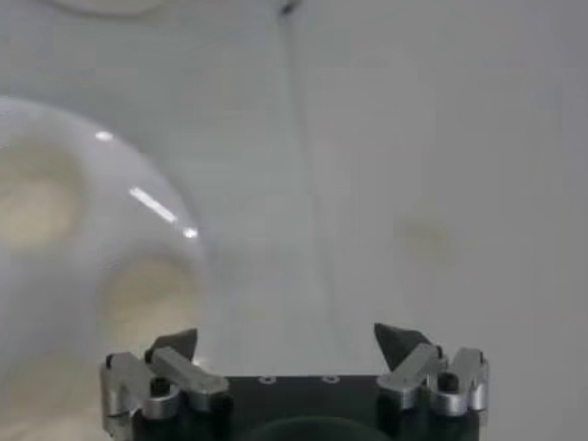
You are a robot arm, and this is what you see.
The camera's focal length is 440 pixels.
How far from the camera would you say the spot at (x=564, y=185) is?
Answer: about 16.3 inches
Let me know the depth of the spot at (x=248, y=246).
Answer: about 19.4 inches
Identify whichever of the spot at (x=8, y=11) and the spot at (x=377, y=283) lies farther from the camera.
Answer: the spot at (x=377, y=283)
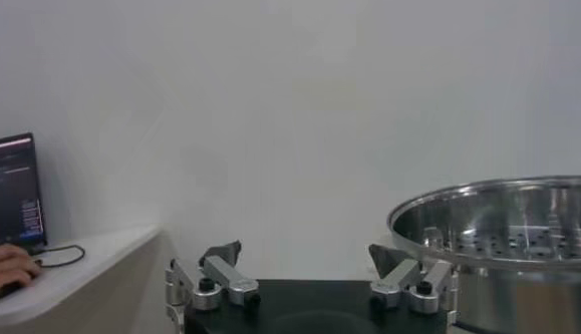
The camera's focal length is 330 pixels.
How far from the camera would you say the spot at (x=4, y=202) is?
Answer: about 28.6 inches
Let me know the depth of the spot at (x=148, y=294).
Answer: about 30.4 inches
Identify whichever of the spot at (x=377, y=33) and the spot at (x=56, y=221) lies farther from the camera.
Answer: the spot at (x=56, y=221)
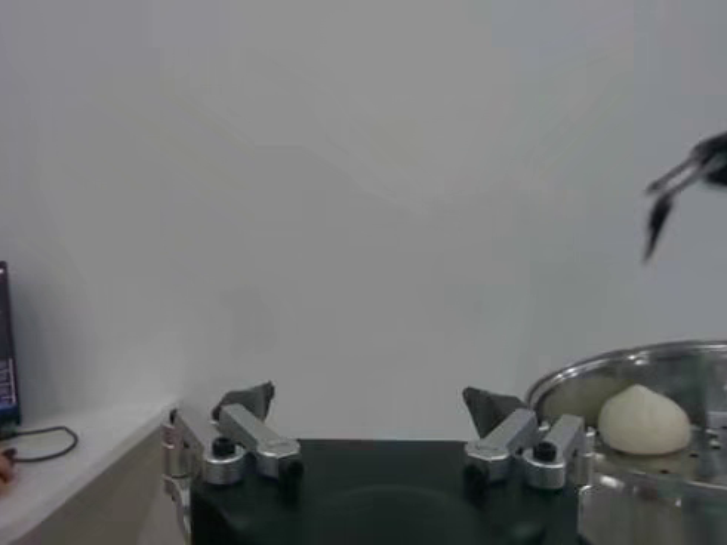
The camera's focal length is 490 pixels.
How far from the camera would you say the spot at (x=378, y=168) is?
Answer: about 27.4 inches
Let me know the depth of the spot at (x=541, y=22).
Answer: about 25.9 inches
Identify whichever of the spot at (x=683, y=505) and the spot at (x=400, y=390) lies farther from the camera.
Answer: the spot at (x=400, y=390)
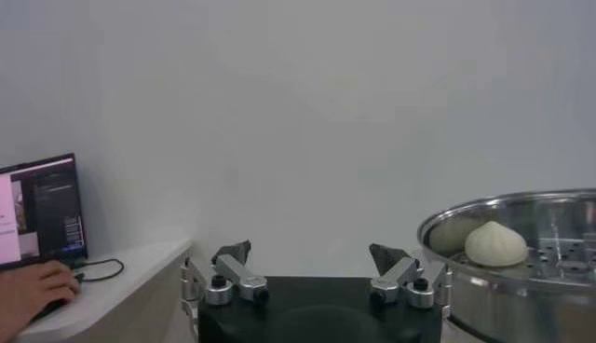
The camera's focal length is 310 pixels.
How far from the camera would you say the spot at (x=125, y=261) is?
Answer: about 25.2 inches
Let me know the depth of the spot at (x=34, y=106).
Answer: about 29.4 inches
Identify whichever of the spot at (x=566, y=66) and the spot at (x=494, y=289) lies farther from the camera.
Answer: the spot at (x=566, y=66)
